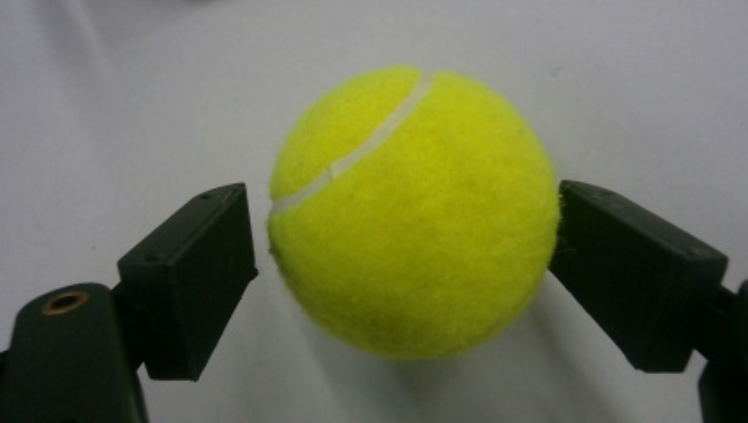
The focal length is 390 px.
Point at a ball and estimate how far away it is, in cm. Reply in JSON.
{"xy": [413, 217], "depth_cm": 6.9}
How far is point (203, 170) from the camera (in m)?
0.15
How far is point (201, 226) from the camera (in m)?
0.08
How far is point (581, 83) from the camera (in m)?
0.14
